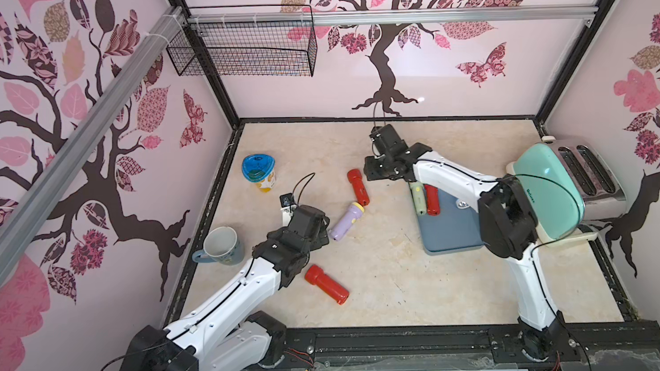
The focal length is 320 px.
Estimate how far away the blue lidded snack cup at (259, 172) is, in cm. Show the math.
Actual size: about 12.0 cm
Endpoints: (259, 152), (259, 191)
Size in the image = 191 - 152 = 39 px
Depth = focal length * actual size / size in the image = 320 * 12.0 / 39 = 98.5 cm
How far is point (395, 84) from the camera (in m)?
1.18
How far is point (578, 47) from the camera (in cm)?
102.3
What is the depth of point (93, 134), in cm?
60.8
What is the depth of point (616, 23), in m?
0.92
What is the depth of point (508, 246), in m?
0.56
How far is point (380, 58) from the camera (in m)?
1.09
